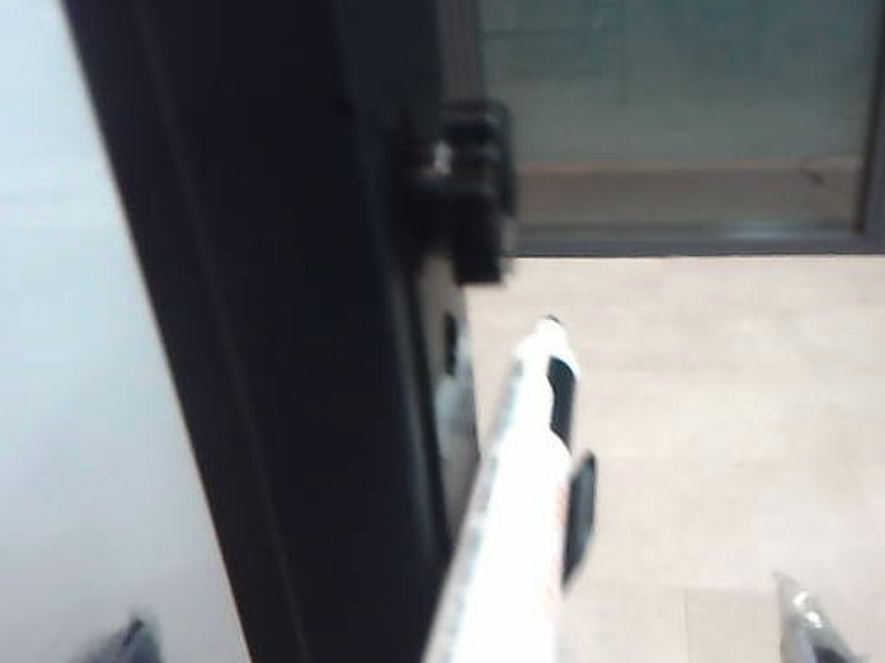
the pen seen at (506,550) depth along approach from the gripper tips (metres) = 0.011
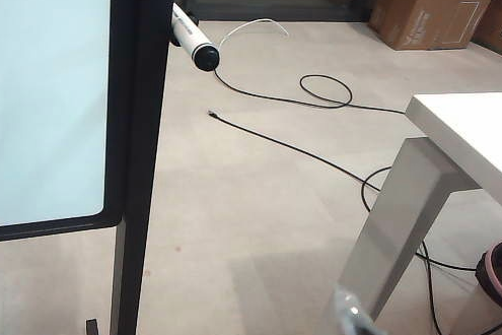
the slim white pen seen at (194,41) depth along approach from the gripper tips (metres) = 0.193
